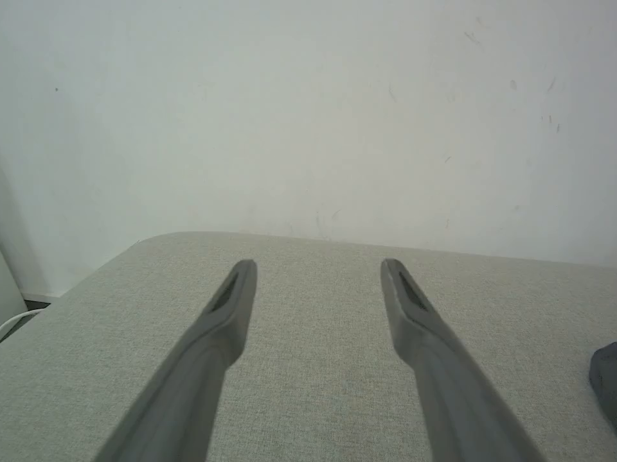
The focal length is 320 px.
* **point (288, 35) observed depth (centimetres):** 52
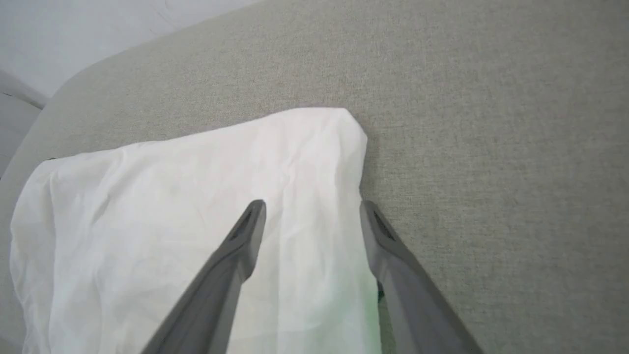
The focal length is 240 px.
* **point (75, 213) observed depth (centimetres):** 21
